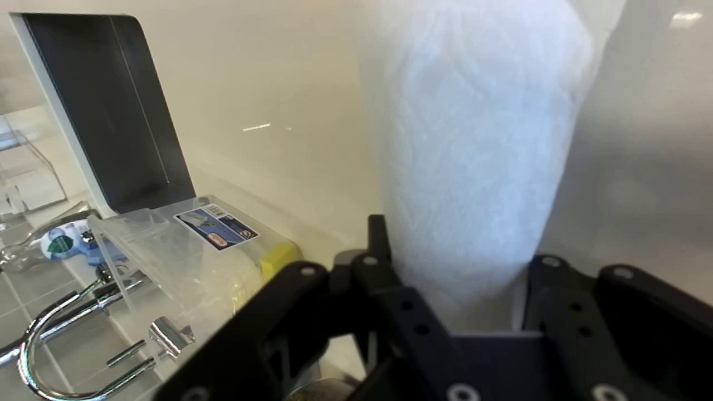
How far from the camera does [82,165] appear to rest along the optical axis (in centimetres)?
84.1

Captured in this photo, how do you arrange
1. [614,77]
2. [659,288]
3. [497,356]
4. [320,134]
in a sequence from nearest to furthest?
[497,356], [659,288], [614,77], [320,134]

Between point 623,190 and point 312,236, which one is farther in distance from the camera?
point 312,236

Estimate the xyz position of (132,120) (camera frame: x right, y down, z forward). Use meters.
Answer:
(-0.450, -0.164, 0.813)

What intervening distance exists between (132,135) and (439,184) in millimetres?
878

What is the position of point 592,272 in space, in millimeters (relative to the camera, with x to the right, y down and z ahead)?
(110, 33, 193)

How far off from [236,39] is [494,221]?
0.812 feet

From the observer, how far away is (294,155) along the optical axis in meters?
0.316

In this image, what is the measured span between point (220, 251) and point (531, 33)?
1.003ft

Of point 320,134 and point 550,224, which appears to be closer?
point 550,224

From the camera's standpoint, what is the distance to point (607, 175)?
16.9 cm

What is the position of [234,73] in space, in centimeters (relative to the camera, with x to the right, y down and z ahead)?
(-9.8, -10.1, 32.1)

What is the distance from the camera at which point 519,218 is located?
13.1 cm

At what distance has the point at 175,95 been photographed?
1.342 ft

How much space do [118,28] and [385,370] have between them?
1.596 feet

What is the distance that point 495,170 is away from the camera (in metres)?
0.126

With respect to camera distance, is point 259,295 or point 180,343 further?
point 180,343

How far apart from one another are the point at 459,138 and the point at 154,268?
0.280m

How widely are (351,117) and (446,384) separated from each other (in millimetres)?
205

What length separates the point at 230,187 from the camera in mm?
418

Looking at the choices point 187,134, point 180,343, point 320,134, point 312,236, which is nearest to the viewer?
point 320,134

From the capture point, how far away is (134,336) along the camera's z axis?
0.731m

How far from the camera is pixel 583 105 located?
0.538 ft
